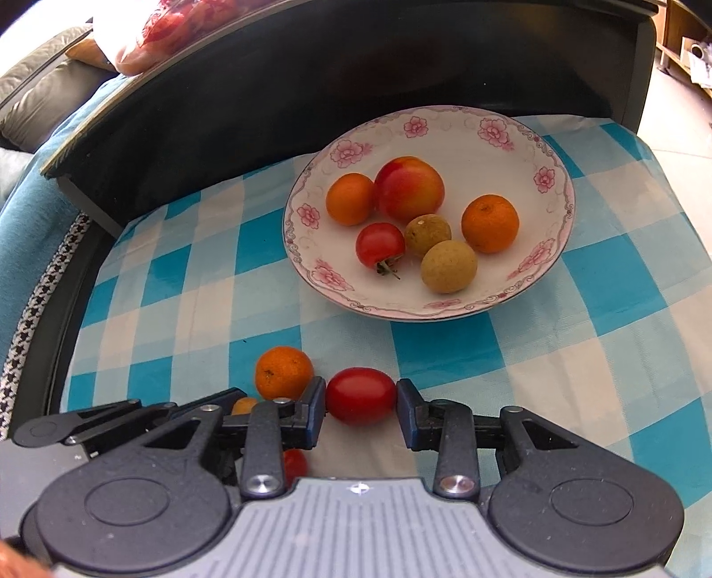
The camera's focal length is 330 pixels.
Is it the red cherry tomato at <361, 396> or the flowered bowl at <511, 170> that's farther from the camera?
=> It would be the flowered bowl.
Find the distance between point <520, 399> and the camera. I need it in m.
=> It's roughly 0.148 m from the lens.
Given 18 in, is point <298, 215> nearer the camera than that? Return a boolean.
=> True
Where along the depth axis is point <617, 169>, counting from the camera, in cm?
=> Point <617, 169> sits about 17.7 cm away.
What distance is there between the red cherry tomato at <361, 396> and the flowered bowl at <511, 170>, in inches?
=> Approximately 6.9 in.
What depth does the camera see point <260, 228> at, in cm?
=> Around 26.2 cm.
